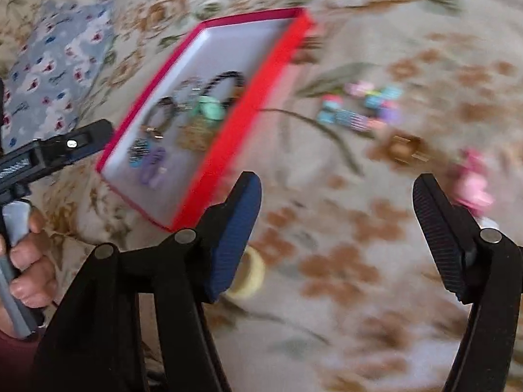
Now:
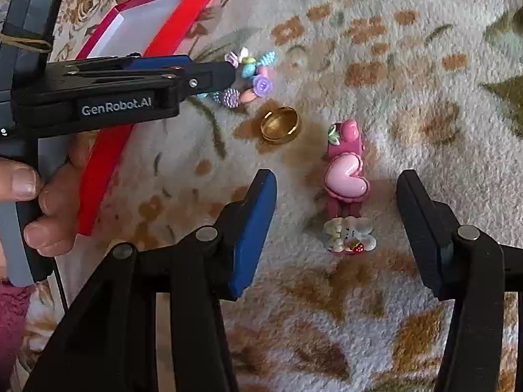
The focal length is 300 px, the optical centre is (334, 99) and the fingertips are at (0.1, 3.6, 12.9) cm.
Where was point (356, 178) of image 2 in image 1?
[483, 191]
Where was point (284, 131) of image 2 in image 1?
[410, 154]
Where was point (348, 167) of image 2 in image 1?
[476, 183]
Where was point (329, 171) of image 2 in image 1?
[459, 186]
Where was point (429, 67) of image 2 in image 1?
[522, 109]
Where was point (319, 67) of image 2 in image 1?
[436, 104]
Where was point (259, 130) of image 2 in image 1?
[387, 152]
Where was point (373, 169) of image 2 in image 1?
[490, 185]
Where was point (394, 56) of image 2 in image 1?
[496, 99]
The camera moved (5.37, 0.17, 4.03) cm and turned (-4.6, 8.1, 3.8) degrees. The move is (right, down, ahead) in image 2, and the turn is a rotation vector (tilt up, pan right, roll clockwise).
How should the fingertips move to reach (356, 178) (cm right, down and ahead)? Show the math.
Same point in image 1: (483, 191)
Lens distortion: too large to triangulate
Depth by eye ≈ 12.0 cm
Right of the camera = (x − centre x) × depth / focal length = (356 − 334) × 12.0 / 300 = 0.9 cm
Down from the camera = (y − centre y) × depth / focal length = (178 − 99) × 12.0 / 300 = 3.2 cm
From the fingertips = (right, down, depth) − fingertips = (0.9, 3.2, 12.0) − (0.1, 3.6, 12.9) = (0.8, -0.4, -0.9) cm
Would closing now pinch that exact spot? yes
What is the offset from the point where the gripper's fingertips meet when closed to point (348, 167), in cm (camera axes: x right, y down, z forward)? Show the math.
Same point in image 1: (476, 183)
Lens distortion: too large to triangulate
Depth by eye ≈ 12.1 cm
Right of the camera = (x − centre x) × depth / focal length = (348 − 334) × 12.1 / 300 = 0.6 cm
Down from the camera = (y − centre y) × depth / focal length = (167 − 99) × 12.1 / 300 = 2.7 cm
From the fingertips = (right, down, depth) − fingertips = (0.6, 2.7, 12.1) − (0.1, 3.6, 12.9) = (0.5, -0.9, -0.8) cm
Would closing now pinch that exact spot? maybe
